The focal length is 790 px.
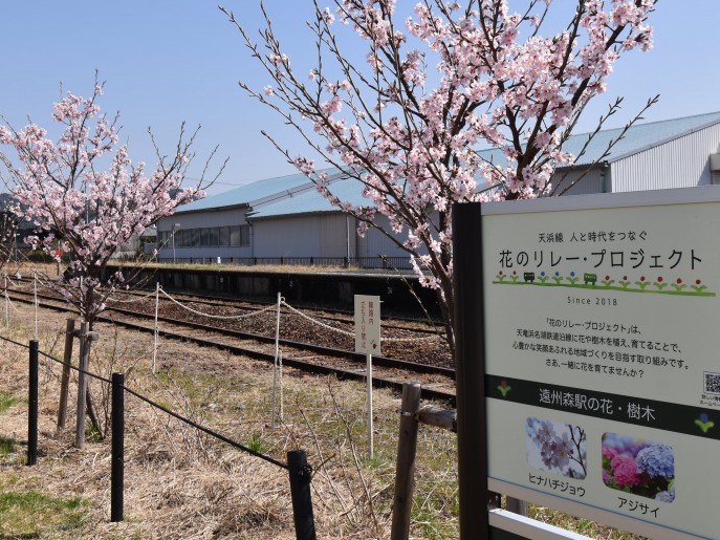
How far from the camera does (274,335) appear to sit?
719 inches

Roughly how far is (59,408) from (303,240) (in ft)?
106

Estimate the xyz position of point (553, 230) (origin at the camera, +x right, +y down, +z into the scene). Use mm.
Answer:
(661, -138, 2759)

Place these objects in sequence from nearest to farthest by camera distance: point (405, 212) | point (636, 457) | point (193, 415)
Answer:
point (636, 457) < point (405, 212) < point (193, 415)

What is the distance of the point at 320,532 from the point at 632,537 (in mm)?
2038

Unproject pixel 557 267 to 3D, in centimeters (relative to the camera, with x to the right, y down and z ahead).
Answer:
(67, -1, 275)

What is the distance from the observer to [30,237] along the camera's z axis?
12619 mm

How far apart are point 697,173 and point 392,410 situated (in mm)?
25691

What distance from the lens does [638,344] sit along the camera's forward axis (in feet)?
8.30

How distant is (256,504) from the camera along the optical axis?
549cm

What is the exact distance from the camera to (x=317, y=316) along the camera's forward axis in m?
21.7

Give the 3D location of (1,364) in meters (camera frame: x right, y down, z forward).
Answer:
(-6.01, 1.59, 12.80)

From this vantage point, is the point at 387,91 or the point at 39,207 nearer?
the point at 387,91

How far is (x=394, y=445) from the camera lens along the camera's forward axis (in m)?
8.25

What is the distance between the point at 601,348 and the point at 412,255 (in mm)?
2749

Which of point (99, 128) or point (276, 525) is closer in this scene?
point (276, 525)

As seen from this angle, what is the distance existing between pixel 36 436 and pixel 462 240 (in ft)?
19.4

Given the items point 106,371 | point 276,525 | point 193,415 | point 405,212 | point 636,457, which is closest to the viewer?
point 636,457

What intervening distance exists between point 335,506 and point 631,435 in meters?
3.17

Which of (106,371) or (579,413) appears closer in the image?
(579,413)

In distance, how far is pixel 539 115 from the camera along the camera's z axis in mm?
4211

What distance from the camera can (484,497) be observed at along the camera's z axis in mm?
3024

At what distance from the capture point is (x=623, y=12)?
404 cm
